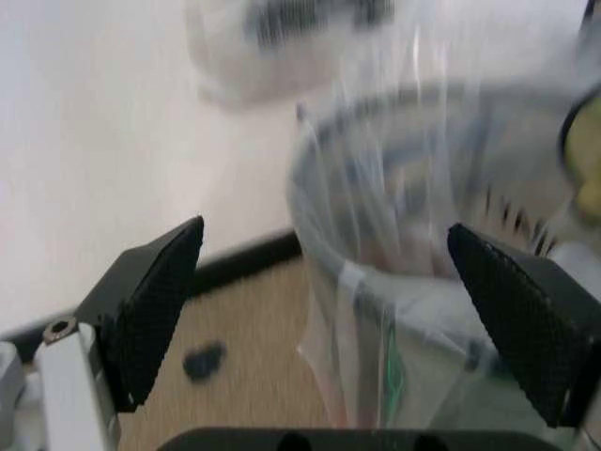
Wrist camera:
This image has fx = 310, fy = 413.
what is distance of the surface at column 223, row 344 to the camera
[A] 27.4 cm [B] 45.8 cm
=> [B] 45.8 cm
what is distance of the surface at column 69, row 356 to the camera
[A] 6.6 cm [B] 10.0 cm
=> [A] 6.6 cm
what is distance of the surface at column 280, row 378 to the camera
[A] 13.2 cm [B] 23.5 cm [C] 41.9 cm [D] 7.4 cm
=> [C] 41.9 cm
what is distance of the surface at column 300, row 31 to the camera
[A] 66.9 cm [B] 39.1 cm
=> [B] 39.1 cm
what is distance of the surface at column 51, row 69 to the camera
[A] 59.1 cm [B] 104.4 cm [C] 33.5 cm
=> [C] 33.5 cm
